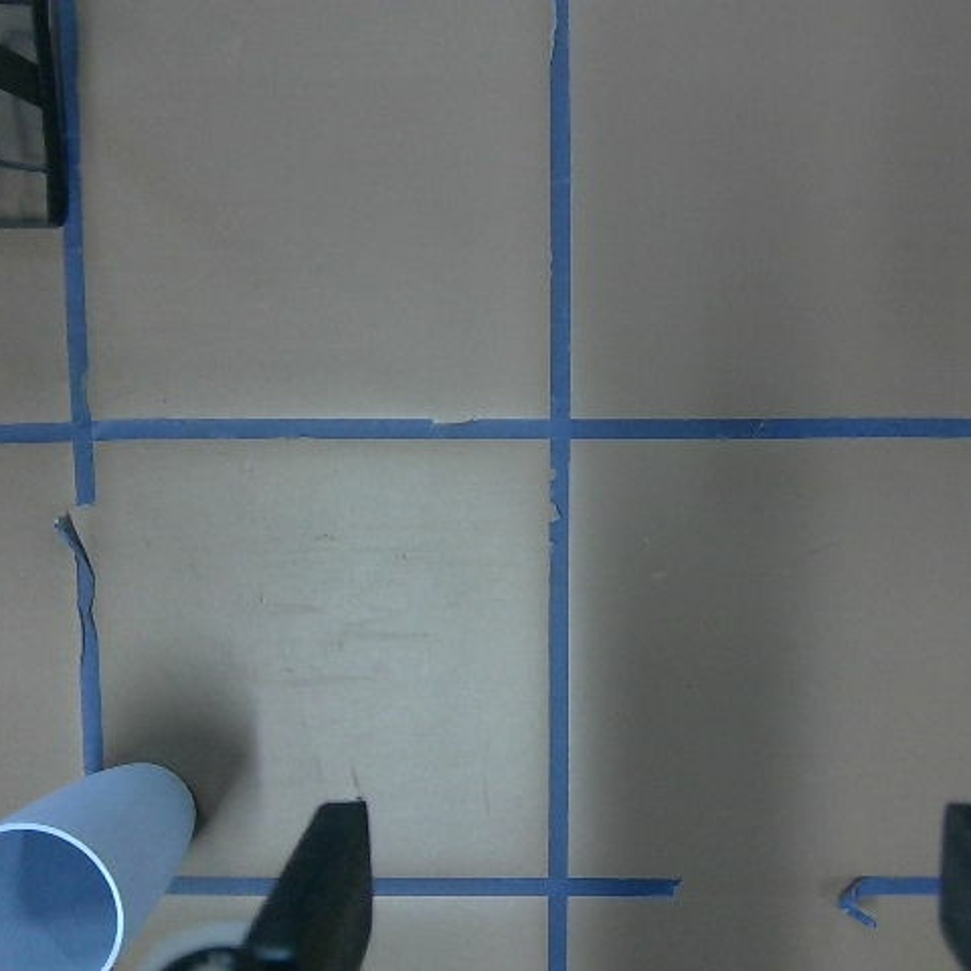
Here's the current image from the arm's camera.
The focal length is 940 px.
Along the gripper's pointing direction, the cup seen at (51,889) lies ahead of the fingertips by 0.264 metres.
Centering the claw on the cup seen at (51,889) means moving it 0.263 metres to the left and 0.163 metres down.
